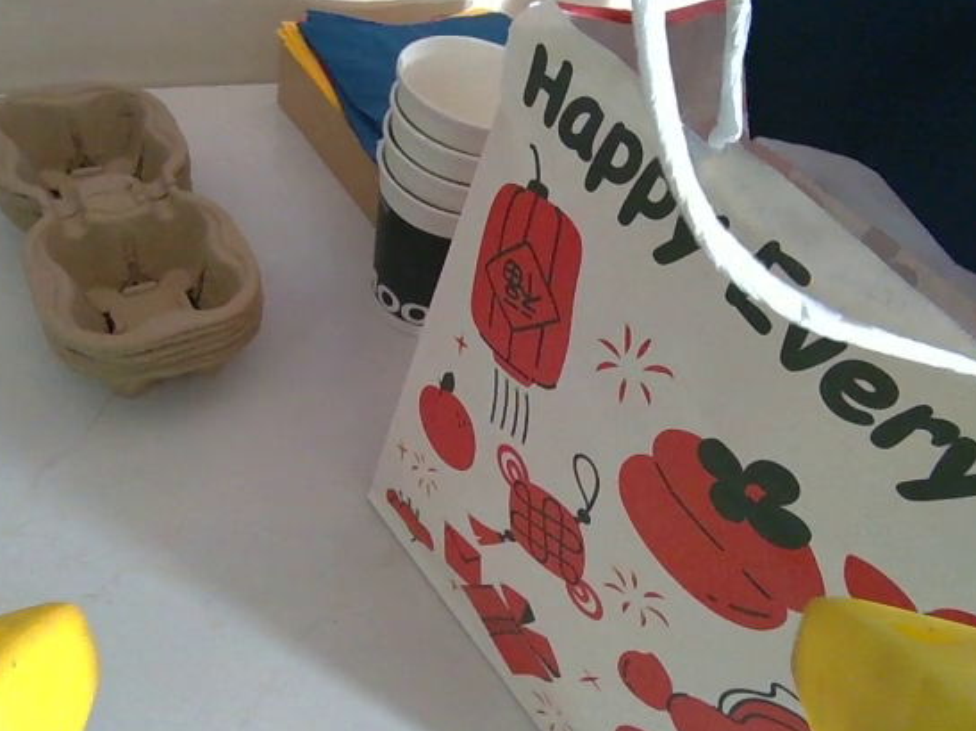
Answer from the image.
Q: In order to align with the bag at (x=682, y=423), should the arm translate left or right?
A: right
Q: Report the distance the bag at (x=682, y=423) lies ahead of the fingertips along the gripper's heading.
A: 8.3 centimeters
